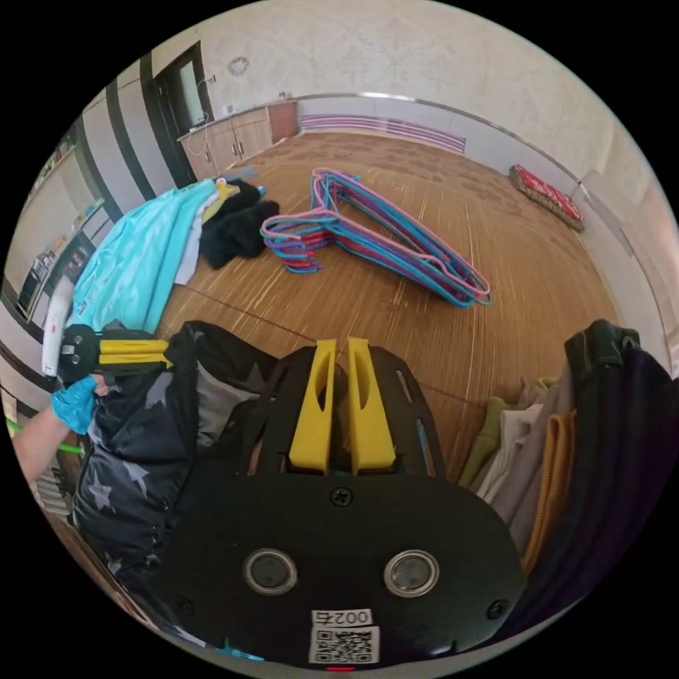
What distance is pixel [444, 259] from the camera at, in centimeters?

27.5 cm

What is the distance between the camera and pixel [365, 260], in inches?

14.1 in

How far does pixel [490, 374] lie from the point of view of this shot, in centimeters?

26.3 cm

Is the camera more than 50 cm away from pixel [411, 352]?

No

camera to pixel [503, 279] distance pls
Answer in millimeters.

351 mm

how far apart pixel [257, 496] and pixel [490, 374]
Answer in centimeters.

34.5 cm

